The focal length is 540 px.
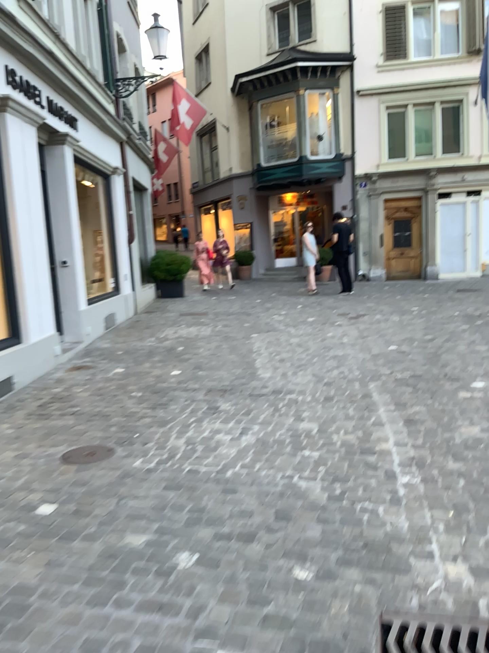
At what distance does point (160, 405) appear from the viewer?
14.2 feet

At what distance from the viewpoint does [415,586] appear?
6.74 ft

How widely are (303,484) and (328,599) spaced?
926 mm

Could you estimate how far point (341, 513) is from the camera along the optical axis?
8.55 feet

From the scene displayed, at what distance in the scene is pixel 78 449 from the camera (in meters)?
3.46

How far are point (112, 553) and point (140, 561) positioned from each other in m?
0.14

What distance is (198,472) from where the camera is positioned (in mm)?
3105

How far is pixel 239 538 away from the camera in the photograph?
94.9 inches

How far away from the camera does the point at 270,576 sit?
2.13m

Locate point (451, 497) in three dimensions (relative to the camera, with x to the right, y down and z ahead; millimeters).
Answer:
(1027, 880, 2689)

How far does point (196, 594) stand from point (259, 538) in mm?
454

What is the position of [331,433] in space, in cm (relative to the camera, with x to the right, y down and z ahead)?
(59, 77, 364)

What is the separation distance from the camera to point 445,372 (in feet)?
16.4

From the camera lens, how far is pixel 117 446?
11.5 ft

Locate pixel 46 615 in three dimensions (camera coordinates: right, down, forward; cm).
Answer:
(-70, 105, 193)

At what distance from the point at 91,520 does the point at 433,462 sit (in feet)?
6.20

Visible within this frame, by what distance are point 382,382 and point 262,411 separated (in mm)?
1274

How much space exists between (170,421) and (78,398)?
103 cm
